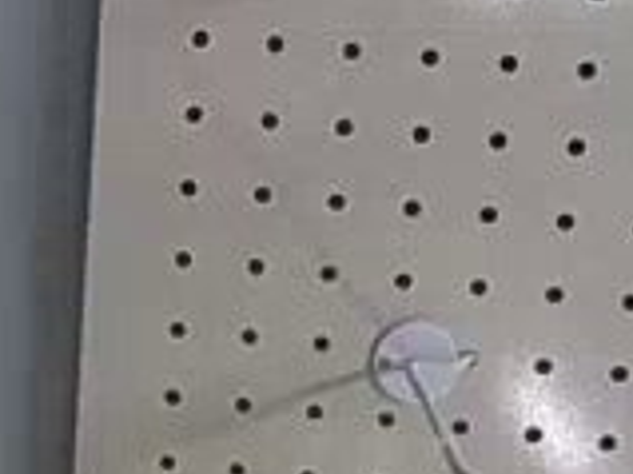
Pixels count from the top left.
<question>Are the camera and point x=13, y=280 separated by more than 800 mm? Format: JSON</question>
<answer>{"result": false}</answer>
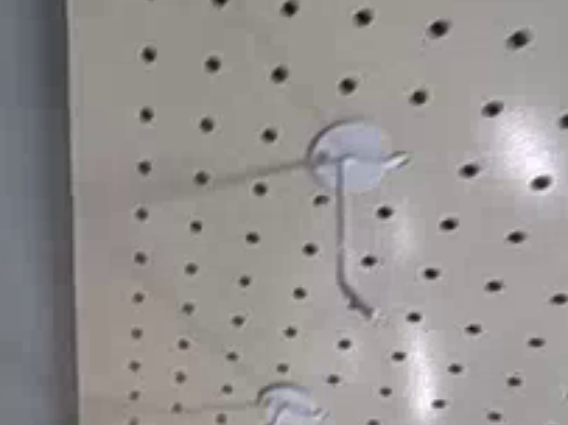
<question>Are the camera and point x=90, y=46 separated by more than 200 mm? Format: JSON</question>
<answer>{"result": true}</answer>
